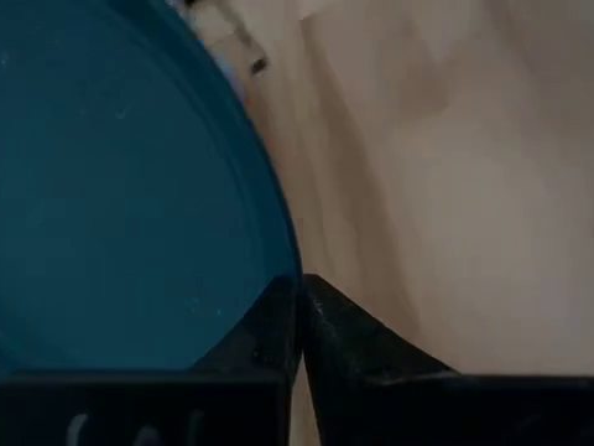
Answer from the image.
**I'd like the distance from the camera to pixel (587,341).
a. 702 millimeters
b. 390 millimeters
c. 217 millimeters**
c.

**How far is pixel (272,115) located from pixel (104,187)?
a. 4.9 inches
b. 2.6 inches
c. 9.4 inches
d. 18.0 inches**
c.

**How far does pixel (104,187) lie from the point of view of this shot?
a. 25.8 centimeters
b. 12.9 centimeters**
b.

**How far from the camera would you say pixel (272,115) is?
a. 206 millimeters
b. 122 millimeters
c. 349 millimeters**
c.

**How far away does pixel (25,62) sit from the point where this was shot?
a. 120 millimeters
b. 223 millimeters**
a.

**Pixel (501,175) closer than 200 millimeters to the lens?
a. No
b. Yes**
a.

